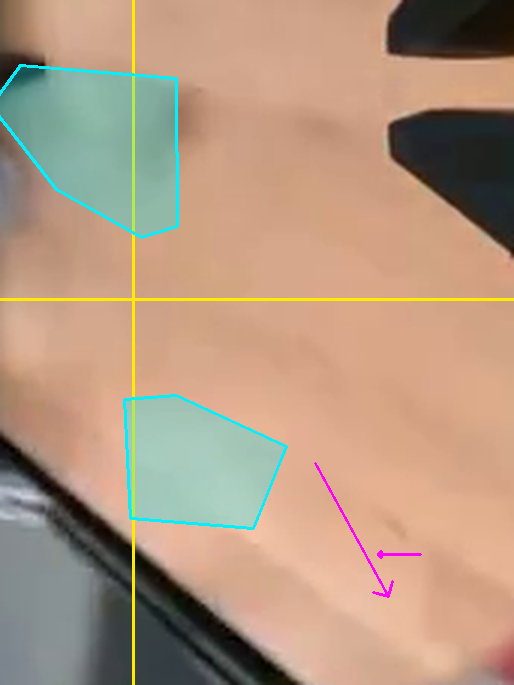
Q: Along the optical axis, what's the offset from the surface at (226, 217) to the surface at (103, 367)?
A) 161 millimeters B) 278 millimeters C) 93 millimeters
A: C
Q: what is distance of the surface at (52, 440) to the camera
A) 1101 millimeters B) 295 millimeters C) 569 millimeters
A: C
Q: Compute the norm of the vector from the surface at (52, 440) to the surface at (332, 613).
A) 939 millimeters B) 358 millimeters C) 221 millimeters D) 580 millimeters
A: C
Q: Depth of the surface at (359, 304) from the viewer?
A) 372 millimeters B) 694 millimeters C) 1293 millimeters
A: A
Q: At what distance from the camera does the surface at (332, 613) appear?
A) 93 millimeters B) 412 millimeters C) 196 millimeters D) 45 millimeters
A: B
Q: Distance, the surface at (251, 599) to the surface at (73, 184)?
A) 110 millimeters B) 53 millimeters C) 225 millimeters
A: C
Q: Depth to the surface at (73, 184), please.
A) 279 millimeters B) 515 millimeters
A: B
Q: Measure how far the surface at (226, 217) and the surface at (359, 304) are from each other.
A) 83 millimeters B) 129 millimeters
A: A
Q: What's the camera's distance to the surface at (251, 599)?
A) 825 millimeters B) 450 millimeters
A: B
